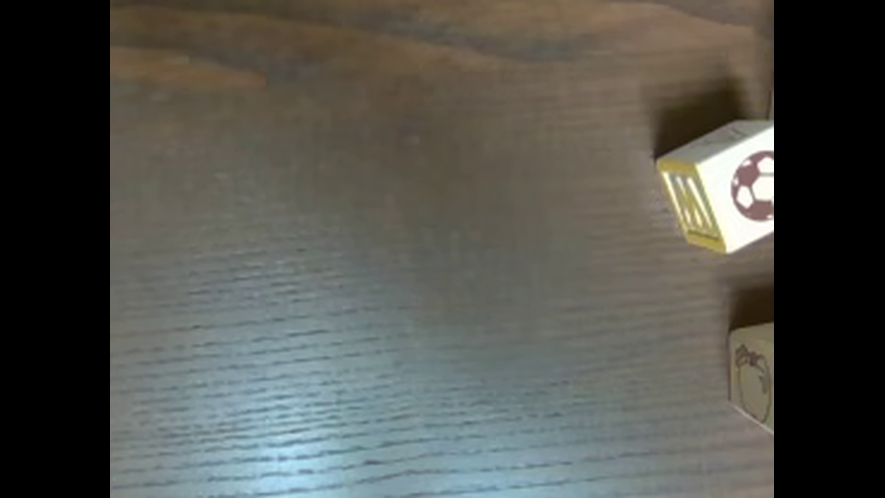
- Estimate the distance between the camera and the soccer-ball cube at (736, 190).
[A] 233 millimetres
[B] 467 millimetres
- [A] 233 millimetres
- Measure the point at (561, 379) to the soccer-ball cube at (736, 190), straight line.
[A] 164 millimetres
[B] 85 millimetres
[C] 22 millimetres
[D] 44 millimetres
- [B] 85 millimetres
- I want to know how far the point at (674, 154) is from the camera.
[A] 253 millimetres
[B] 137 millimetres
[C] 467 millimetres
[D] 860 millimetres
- [A] 253 millimetres
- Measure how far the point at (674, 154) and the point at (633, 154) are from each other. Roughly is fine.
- 13 millimetres.
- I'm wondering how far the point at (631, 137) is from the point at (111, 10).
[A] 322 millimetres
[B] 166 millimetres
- [B] 166 millimetres
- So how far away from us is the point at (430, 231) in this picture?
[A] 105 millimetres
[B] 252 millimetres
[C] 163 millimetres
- [B] 252 millimetres
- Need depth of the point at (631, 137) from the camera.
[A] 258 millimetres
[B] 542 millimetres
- [A] 258 millimetres
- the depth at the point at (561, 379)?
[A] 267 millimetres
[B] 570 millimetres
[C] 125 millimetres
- [A] 267 millimetres
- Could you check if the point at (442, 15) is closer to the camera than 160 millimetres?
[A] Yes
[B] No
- [B] No
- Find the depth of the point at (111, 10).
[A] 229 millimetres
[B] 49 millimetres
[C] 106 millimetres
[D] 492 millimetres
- [A] 229 millimetres
